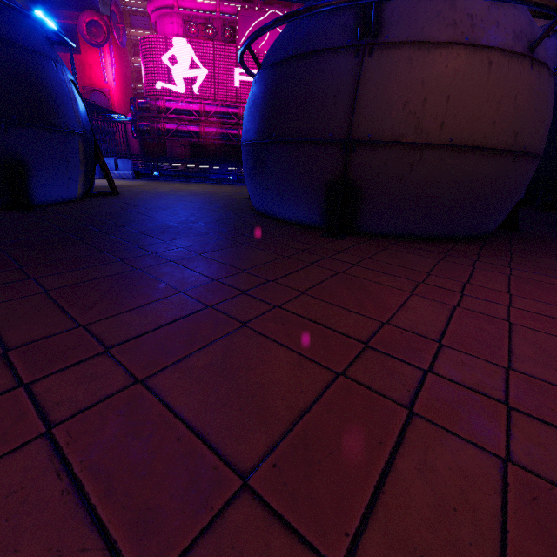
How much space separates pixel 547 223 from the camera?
30.1 feet

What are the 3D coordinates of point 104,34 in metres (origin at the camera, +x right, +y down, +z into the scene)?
(-24.75, -34.62, 39.50)

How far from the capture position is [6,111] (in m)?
5.52

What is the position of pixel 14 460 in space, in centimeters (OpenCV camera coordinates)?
(-114, 79, 120)

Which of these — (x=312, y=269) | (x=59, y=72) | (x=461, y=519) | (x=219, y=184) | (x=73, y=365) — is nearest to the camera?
(x=461, y=519)

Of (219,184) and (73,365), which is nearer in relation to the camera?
(73,365)

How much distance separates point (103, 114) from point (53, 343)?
4797 cm

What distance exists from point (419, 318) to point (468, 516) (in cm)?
168

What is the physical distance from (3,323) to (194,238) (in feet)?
9.57

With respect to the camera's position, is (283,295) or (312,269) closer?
(283,295)

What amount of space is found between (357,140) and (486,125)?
7.05 feet

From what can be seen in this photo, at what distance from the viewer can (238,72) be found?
120 ft

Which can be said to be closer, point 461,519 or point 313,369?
point 461,519

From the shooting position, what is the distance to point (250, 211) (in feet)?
25.6

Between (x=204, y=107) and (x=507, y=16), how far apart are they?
38.8 metres

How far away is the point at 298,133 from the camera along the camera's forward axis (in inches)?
215

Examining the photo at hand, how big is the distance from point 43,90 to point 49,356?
24.2 feet

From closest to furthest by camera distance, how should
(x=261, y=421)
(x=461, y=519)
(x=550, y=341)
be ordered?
(x=461, y=519), (x=261, y=421), (x=550, y=341)

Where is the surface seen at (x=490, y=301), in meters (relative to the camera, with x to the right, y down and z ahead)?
(2.33, 0.25, 3.06)

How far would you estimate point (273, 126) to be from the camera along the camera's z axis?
5859 millimetres

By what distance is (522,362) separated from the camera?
6.80 feet

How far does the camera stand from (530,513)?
1.13m

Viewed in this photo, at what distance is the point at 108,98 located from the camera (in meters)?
42.9
